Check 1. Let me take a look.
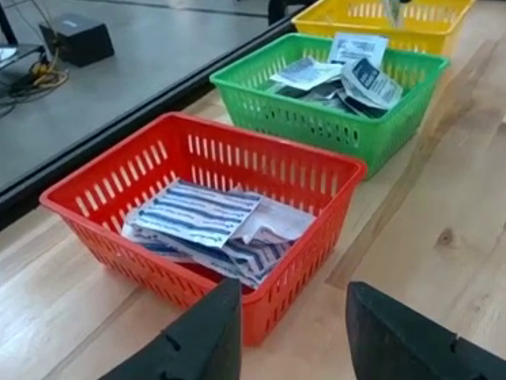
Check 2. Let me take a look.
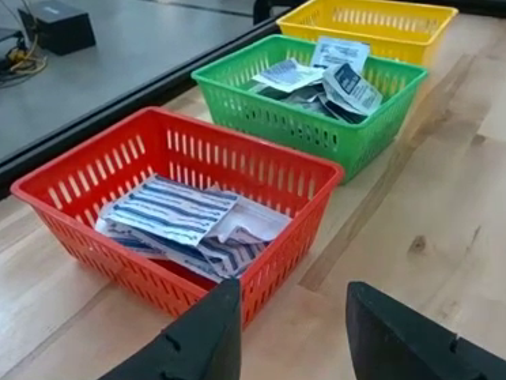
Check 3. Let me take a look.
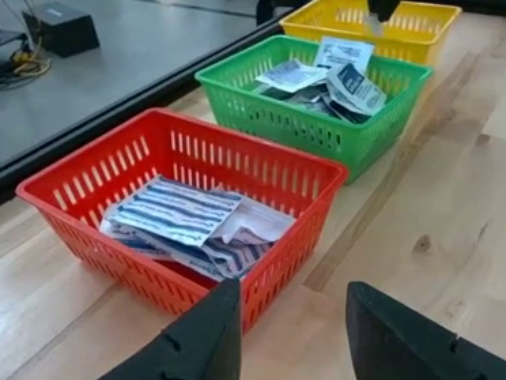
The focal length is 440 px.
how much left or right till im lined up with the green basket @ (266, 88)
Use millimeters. About 3 mm left, I think.
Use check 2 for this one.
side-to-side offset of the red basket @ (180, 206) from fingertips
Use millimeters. Roughly 56 mm left for the red basket @ (180, 206).
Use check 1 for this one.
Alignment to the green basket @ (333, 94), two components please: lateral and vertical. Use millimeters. Translate 46 mm right and 32 mm up.
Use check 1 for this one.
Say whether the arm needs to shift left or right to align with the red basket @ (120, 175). Looks like left.
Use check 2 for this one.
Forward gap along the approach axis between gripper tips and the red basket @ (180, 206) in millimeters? Estimated 152 mm.
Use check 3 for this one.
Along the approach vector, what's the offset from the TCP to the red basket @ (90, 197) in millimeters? About 170 mm along the axis.
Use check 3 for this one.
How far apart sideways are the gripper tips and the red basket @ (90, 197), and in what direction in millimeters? 116 mm left to line up with the red basket @ (90, 197).
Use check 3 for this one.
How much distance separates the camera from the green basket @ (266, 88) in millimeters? That's 337 mm.
